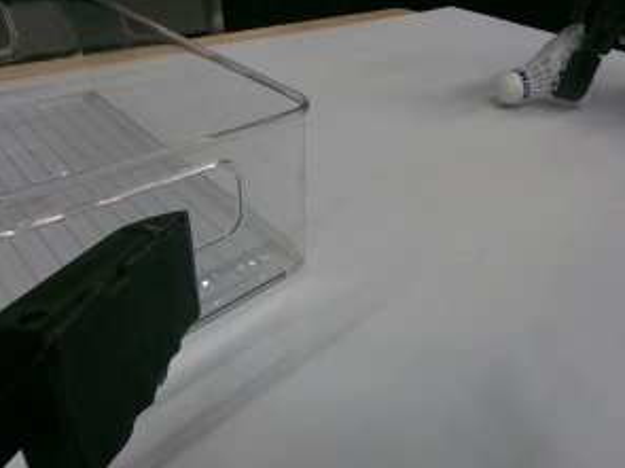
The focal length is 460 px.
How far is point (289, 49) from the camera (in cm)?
46.8
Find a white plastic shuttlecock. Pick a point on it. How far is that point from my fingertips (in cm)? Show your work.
Where the fingertips would meet: at (418, 244), depth ≈ 11.4 cm
White plastic shuttlecock: at (526, 83), depth ≈ 37.4 cm
Forward = object depth - fingertip depth = 37.4 - 11.4 = 26.0 cm
Right of the fingertips ≈ 11.0 cm
Down from the fingertips ≈ -11.4 cm
Total distance = √(forward² + right² + down²) = √(26.0² + 11.0² + (-11.4)²) = 30.4 cm
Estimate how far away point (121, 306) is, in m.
0.065
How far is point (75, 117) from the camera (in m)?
0.306
